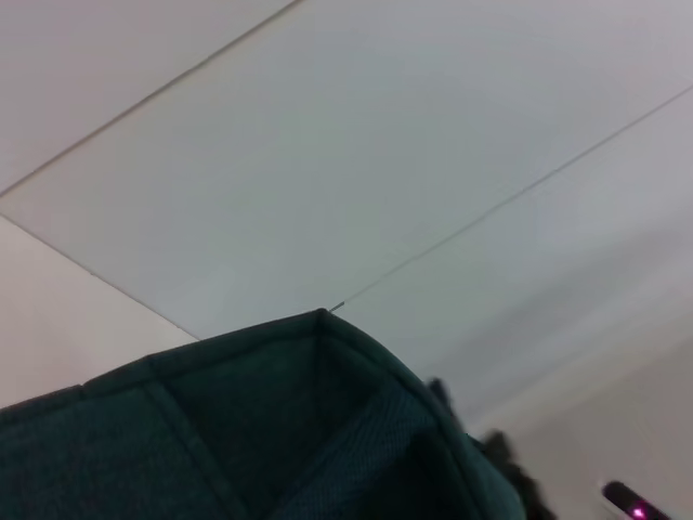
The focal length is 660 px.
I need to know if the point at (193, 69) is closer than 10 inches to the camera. no
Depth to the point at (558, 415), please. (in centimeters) about 166 centimeters
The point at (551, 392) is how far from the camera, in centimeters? about 144 centimeters
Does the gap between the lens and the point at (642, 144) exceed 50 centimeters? yes
